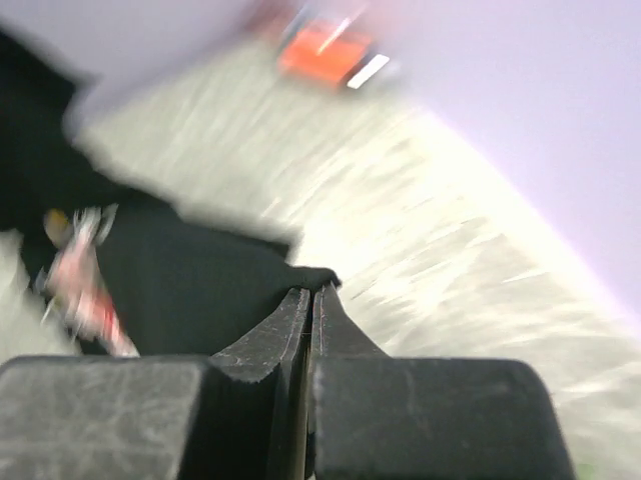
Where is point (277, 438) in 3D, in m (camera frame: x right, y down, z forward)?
(-0.008, 0.031, 0.061)

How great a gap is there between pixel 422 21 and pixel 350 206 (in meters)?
0.258

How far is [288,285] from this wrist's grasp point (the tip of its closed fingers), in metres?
0.010

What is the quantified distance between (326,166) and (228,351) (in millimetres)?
555

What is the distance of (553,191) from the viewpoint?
17.90 inches

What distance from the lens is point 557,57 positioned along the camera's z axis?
355 millimetres

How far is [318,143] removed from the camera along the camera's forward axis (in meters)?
0.637

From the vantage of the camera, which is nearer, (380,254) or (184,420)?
(184,420)

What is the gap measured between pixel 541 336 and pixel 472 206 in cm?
19.8

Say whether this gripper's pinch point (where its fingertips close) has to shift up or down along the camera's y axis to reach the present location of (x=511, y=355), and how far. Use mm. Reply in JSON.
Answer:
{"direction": "down", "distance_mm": 129}

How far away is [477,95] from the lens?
472 millimetres

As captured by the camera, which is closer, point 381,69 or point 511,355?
point 511,355

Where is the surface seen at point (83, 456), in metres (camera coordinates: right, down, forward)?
(-0.018, 0.016, 0.029)

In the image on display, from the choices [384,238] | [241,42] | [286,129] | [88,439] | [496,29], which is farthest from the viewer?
[241,42]

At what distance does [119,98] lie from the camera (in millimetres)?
695

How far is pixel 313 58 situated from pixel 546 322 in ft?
1.729

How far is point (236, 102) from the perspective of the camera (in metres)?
0.682

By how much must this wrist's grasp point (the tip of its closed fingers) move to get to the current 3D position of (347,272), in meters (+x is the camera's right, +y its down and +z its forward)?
(0.031, 0.029, 0.396)

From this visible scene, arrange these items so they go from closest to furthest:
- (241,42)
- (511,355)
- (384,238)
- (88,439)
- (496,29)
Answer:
(88,439), (496,29), (511,355), (384,238), (241,42)

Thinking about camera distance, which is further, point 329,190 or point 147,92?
point 147,92

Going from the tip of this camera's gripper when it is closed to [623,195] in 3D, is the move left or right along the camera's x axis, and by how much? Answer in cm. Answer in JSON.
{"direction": "right", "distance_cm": 29.3}

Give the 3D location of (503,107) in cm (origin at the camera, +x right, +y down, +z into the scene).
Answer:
(20.0, -14.9, 44.7)

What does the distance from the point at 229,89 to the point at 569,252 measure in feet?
1.937

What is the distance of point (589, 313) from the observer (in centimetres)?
50.4

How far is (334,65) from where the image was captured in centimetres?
63.7

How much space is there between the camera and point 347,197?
0.593 m

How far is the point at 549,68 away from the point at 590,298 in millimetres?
303
